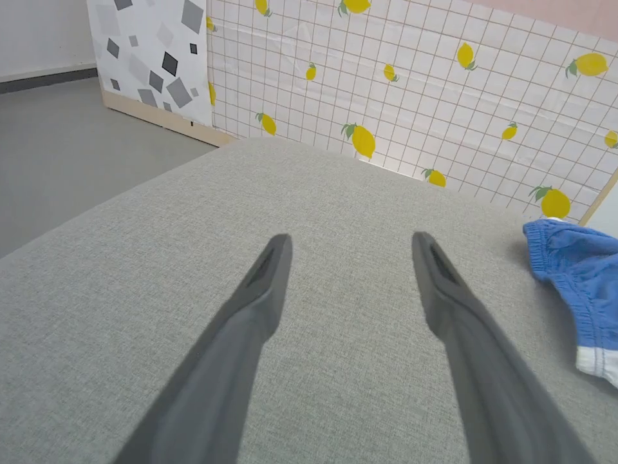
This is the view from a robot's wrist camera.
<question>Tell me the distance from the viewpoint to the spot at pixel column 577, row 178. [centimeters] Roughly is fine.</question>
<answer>75 centimeters.</answer>
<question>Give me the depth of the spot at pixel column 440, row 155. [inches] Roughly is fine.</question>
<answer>34 inches.</answer>
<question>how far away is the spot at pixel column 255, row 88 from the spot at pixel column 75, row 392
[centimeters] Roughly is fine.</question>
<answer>99 centimeters.</answer>
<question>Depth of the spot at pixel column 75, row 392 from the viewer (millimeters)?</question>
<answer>190 millimeters.</answer>
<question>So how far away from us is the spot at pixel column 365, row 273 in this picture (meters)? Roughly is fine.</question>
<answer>0.27 meters.</answer>
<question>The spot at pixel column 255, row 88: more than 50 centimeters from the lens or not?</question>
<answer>Yes.</answer>
